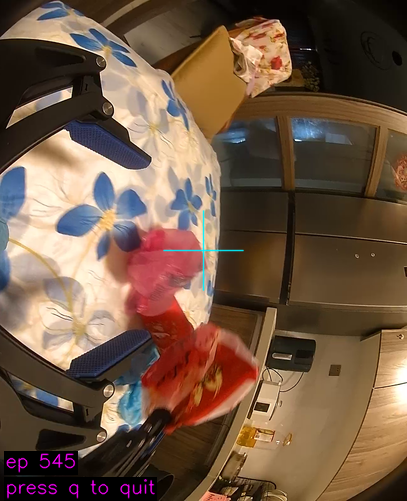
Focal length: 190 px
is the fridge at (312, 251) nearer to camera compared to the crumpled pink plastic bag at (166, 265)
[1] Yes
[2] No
[2]
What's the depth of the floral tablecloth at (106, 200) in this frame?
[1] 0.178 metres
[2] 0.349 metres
[1]
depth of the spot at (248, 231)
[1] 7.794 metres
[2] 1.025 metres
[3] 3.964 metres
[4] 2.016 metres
[2]
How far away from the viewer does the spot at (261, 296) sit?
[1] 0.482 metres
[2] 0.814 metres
[2]
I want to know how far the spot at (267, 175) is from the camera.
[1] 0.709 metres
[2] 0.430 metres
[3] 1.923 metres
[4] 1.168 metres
[4]
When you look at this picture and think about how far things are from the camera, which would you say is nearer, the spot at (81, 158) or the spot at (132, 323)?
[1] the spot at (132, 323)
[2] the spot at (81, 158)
[2]
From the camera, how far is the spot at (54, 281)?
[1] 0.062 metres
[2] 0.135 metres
[2]
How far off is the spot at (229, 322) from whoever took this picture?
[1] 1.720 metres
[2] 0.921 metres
[2]
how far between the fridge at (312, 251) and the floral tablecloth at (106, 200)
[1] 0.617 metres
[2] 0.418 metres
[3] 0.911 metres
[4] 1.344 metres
[3]
